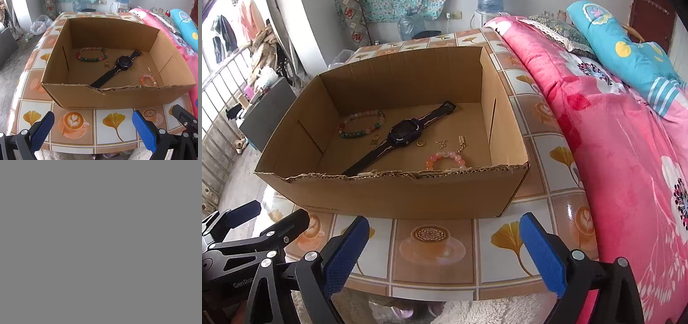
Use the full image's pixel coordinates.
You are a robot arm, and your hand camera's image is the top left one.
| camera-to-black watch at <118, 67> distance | 27 cm |
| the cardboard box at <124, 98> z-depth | 15 cm |
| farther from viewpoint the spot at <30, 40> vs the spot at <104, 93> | the spot at <30, 40> |
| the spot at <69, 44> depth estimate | 26 cm |
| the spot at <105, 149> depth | 16 cm |
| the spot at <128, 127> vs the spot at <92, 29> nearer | the spot at <128, 127> |
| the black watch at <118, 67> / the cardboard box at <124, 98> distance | 14 cm |
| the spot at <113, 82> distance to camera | 25 cm |
